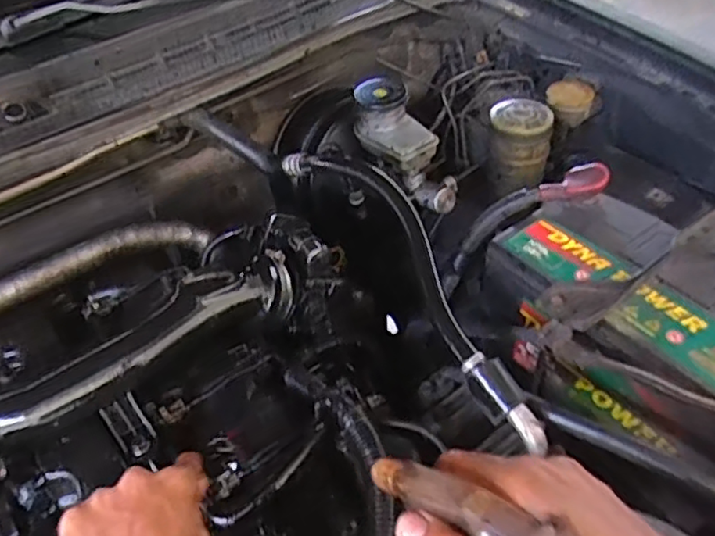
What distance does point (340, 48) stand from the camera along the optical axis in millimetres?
913

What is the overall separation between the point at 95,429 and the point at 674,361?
1.719 feet

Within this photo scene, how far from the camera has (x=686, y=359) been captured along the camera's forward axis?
1.797 ft

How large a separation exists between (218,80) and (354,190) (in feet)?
0.719

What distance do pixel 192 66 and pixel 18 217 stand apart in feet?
0.934

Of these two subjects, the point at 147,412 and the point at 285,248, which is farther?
the point at 285,248

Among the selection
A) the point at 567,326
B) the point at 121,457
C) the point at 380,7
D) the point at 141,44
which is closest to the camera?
the point at 121,457

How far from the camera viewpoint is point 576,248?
628 mm

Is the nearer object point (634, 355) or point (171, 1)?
point (634, 355)

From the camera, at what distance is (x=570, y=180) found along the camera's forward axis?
2.191ft

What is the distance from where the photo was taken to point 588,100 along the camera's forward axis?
2.683ft

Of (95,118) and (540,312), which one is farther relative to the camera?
(95,118)

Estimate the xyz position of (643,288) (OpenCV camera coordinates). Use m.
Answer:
(0.270, 0.020, 0.589)

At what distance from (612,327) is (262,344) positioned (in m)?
0.350

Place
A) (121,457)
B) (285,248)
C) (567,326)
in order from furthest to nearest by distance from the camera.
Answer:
(285,248) → (567,326) → (121,457)

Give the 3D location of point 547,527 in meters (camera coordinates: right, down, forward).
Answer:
(0.075, 0.103, 0.247)

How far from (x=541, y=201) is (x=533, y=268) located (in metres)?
0.092

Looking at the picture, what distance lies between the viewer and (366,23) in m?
0.913

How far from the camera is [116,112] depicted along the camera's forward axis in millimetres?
735

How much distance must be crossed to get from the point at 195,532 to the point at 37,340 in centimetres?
40.0

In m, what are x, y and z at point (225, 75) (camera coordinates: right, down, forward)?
(-0.166, -0.242, 0.783)

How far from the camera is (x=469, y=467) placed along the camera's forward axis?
0.284 metres

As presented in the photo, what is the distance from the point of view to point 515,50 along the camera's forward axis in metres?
0.908
